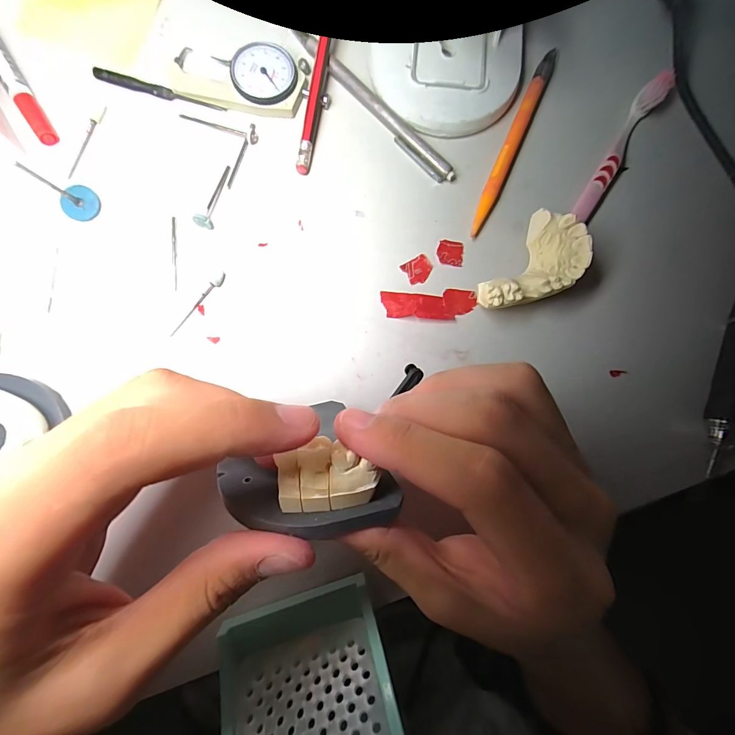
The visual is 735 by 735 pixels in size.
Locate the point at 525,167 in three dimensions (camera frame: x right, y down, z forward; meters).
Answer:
(0.101, -0.127, 0.228)

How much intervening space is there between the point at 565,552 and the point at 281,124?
10.07 inches

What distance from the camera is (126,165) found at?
8.20 inches

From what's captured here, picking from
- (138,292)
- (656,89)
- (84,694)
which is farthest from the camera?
(656,89)

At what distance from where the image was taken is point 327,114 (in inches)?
8.73

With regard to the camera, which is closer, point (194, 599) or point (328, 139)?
point (194, 599)

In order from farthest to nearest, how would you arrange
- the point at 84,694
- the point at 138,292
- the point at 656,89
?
the point at 656,89
the point at 138,292
the point at 84,694

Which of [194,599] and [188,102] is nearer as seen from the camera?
[194,599]

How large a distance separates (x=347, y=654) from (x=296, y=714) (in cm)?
3.0

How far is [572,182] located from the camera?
0.737 feet

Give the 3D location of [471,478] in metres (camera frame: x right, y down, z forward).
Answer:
(0.028, 0.030, 0.097)

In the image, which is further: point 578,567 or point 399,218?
point 399,218

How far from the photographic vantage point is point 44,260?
0.650 ft

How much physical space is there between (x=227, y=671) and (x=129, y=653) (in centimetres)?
9.5

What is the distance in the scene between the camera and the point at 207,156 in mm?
212

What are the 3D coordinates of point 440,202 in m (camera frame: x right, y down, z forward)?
(0.045, -0.102, 0.222)

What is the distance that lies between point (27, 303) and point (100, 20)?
177 millimetres

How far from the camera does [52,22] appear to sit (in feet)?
0.700

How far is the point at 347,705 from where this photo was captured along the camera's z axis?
156mm

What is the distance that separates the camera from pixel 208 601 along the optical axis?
0.106 m

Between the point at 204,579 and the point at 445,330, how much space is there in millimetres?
166

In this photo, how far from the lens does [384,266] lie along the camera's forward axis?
21.4cm

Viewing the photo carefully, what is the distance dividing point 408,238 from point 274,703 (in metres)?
0.245
